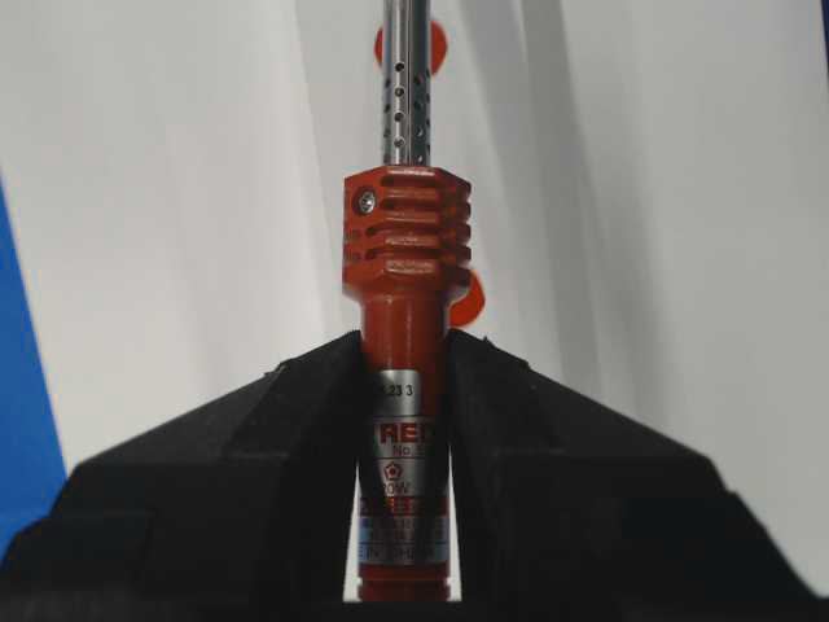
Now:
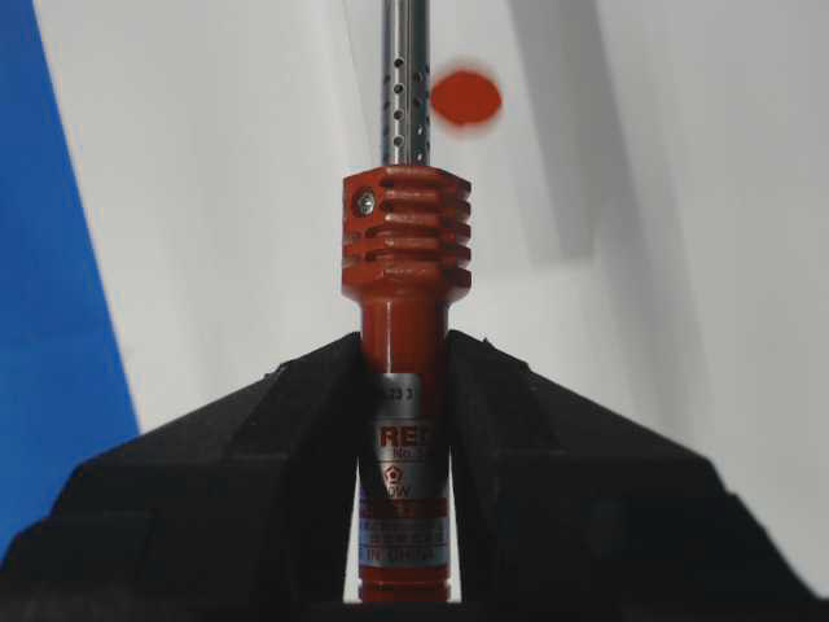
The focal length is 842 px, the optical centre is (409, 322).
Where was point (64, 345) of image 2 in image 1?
[21, 516]
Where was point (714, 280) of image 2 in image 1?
hidden
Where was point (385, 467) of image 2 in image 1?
moved
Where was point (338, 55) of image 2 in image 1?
[313, 239]
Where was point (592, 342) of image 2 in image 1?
hidden
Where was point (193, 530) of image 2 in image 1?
on the gripper
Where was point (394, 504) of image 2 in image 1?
moved
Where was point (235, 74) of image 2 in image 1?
[206, 255]
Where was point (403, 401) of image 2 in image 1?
moved
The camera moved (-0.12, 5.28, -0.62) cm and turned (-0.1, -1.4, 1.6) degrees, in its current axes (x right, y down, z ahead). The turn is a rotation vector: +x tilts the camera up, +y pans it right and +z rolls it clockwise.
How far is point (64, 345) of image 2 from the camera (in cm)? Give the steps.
Same point in image 1: (21, 516)
Lens distortion: small
Without the rotation = (21, 516) rotated by (0.1, 1.4, -1.6) degrees = (51, 523)
Disparity in y = 523 - 345 = 178 px
Pixels from centre = 523 - 322 = 201 px
Depth = (focal length * move down - pixels from centre * move ahead) / disparity = (842 * 5.28 - 201 * (-0.62)) / 178 = (4445.76 - (-124.62)) / 178 = 4570.38 / 178 = 25.7 cm
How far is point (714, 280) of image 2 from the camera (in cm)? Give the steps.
Same point in image 1: hidden, so can't triangulate
Estimated depth ~ 24.4 cm
